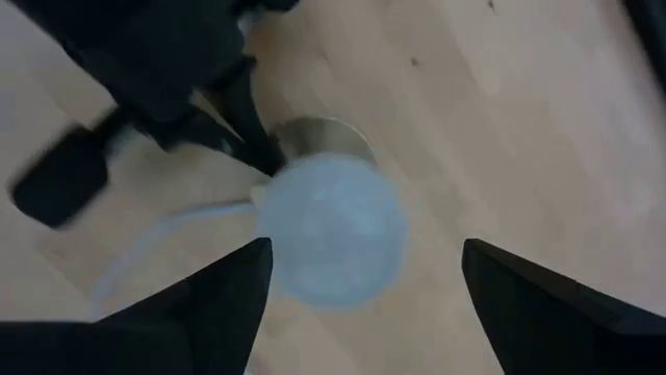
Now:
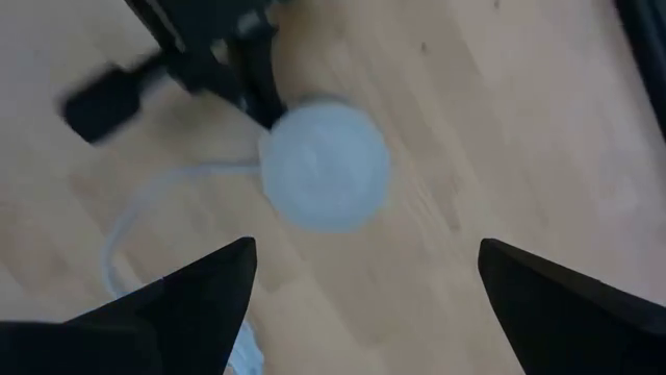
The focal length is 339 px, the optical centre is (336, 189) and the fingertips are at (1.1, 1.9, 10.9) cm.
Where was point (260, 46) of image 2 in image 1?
[238, 83]
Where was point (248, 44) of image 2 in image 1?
[225, 83]
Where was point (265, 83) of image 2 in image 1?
[247, 121]
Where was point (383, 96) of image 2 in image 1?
[373, 116]
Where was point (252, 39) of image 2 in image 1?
[228, 76]
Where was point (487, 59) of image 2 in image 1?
[483, 68]
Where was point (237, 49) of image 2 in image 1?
[215, 90]
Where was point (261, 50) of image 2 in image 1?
[240, 87]
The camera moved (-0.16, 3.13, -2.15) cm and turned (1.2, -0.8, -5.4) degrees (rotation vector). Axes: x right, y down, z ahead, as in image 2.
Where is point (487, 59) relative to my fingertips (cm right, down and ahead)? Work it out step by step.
In image 1: (483, 68)
Lens distortion: small
Corrected for the turn = (483, 68) rotated by (-1.2, 0.8, 5.4) degrees = (498, 90)
Parallax in y = 90 − 59 = 31 px
Pixels from centre = 90 − 189 = -99 px
Depth = (focal length × move down − pixels from centre × move ahead) / parallax = (339 × 3.13 − (-99) × (-2.15)) / 31 = (1061.07 − 212.85) / 31 = 848.22 / 31 = 27.4 cm
Right of the camera = (x − centre x) × depth / focal length = (487 − 336) × 27.4 / 339 = 12.2 cm
Down from the camera = (y − centre y) × depth / focal length = (59 − 189) × 27.4 / 339 = -10.5 cm
Offset = (right, down, depth) − fingertips = (12.2, -10.5, 27.4) − (1.1, 1.9, 10.9) = (11.1, -12.4, 16.5) cm
Would closing now pinch that exact spot? no
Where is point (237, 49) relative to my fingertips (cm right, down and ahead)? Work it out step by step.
In image 1: (215, 90)
Lens distortion: small
Corrected for the turn = (215, 90) rotated by (-1.2, 0.8, 5.4) degrees = (230, 88)
Parallax in y = 88 − 49 = 39 px
Pixels from centre = 88 − 189 = -101 px
Depth = (focal length × move down − pixels from centre × move ahead) / parallax = (339 × 3.13 − (-101) × (-2.15)) / 39 = (1061.07 − 217.15) / 39 = 843.92 / 39 = 21.6 cm
Right of the camera = (x − centre x) × depth / focal length = (237 − 336) × 21.6 / 339 = -6.3 cm
Down from the camera = (y − centre y) × depth / focal length = (49 − 189) × 21.6 / 339 = -8.9 cm
Offset = (right, down, depth) − fingertips = (-6.3, -8.9, 21.6) − (1.1, 1.9, 10.9) = (-7.4, -10.8, 10.7) cm
Would closing now pinch that exact spot? no
